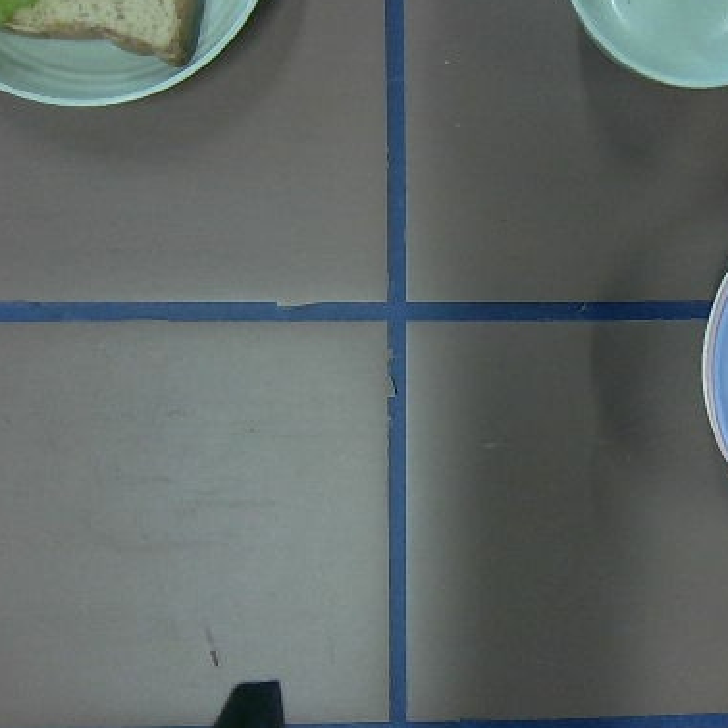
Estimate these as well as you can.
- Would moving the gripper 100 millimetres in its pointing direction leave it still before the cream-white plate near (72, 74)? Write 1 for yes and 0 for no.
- 1
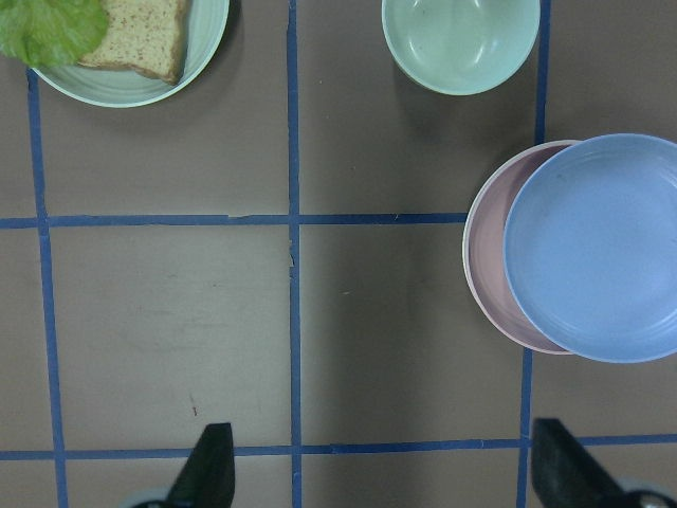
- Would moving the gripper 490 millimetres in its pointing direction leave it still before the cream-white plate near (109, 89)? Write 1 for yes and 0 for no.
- 0
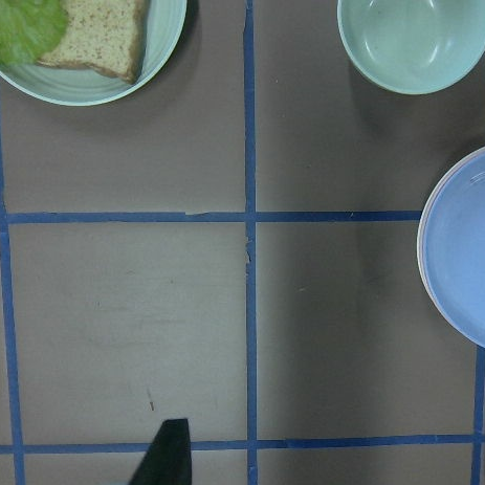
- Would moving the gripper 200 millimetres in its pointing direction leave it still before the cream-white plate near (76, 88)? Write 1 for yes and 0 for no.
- 1
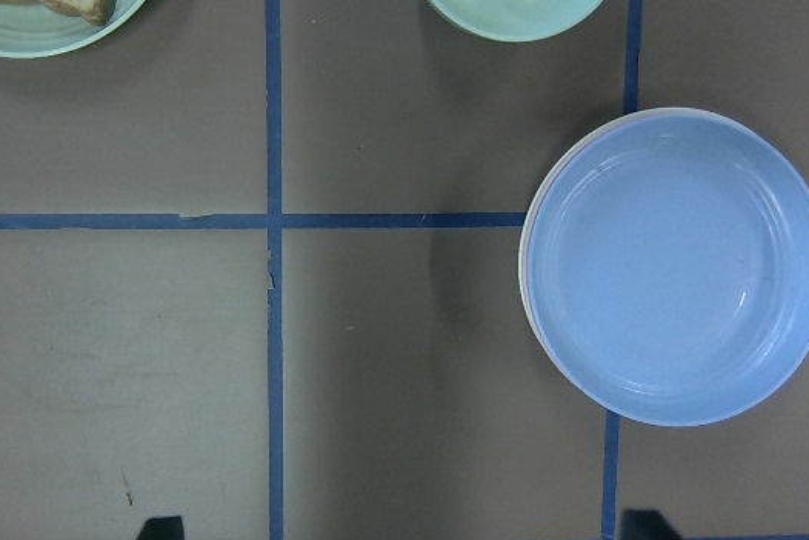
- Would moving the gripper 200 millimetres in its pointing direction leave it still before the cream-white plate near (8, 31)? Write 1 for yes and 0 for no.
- 1
